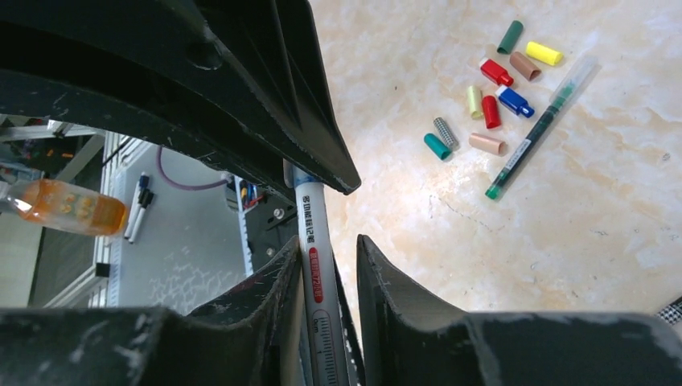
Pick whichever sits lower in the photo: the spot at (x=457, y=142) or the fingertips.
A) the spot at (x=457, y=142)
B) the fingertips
B

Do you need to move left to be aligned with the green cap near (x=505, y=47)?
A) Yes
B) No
B

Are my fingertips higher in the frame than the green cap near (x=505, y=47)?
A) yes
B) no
B

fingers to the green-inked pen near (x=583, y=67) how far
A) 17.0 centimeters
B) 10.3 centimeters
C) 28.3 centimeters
C

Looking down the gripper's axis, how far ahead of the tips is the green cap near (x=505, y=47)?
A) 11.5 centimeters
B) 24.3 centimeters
B

